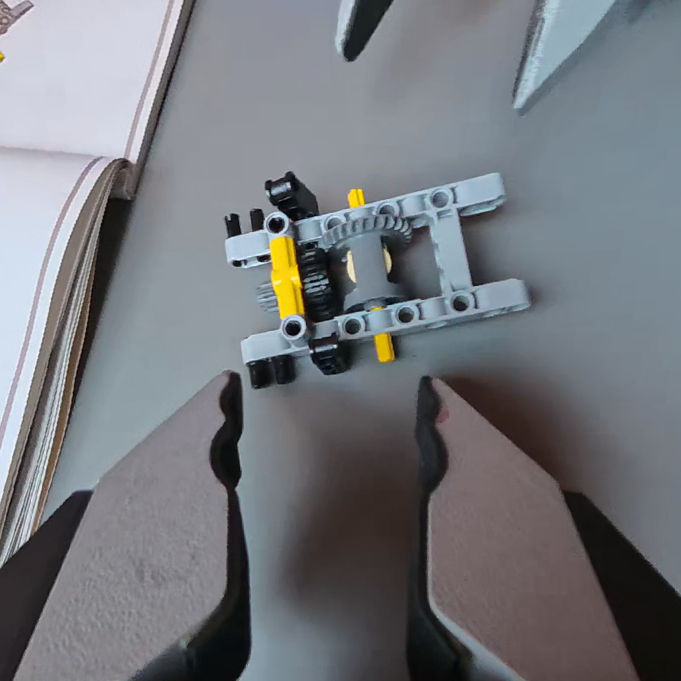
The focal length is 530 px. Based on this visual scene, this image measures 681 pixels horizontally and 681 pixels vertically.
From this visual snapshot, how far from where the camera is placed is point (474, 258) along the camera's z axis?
181 mm

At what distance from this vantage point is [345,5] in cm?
15.5

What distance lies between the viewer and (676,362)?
15.9cm

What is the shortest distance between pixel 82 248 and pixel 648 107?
19.8cm

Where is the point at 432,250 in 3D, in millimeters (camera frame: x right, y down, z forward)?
(30, -27, 184)

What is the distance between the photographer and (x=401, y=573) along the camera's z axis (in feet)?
0.452

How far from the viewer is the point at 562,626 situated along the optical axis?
65 mm

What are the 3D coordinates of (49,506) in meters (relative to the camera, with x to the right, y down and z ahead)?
(-0.090, 0.053, 0.156)

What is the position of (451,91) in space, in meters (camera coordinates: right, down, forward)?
(0.040, -0.086, 0.213)

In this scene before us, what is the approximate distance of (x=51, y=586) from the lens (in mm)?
69

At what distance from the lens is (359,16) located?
0.509 ft

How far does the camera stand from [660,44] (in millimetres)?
214

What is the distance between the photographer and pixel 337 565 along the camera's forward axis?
0.460 ft
